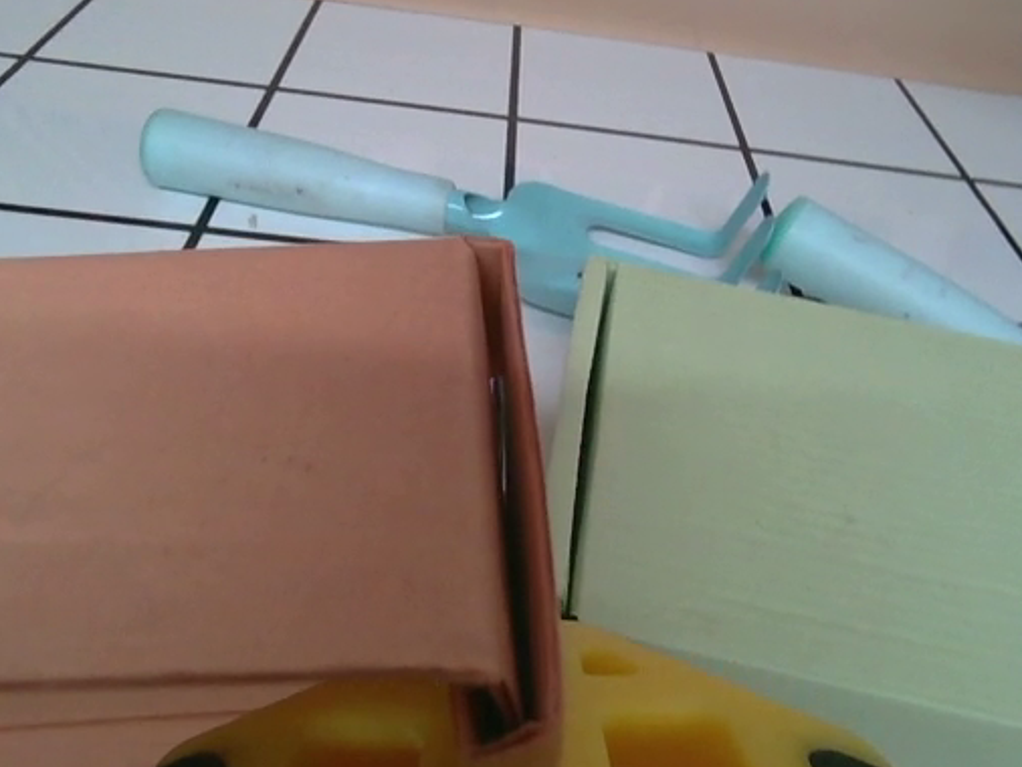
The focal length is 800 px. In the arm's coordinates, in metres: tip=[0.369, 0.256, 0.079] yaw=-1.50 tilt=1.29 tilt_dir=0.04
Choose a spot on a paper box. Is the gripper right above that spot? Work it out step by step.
Paper box: at (871, 515)
Going straight down, the gripper lands: below the picture
Error right in the picture ≈ 0.073 m
Error up in the picture ≈ 0.048 m
Picture right, in the arm's axes = (cos(yaw), sin(yaw)) = (cos(-1.50), sin(-1.50)) = (0.071, -0.997)
Picture up, in the arm's axes = (-sin(yaw), cos(yaw)) = (0.997, 0.071)
Move = error right × picture right + error up × picture up = 0.073 × (0.071, -0.997) + 0.048 × (0.997, 0.071) = (0.053, -0.069) m
Target = tip + move = (0.369, 0.256) + (0.053, -0.069) = (0.422, 0.187) m
Distance to move = √(0.053² + (-0.069)²) = 0.087 m
Lined up (within 0.02 m)? 0.087 ≥ 0.02, so no
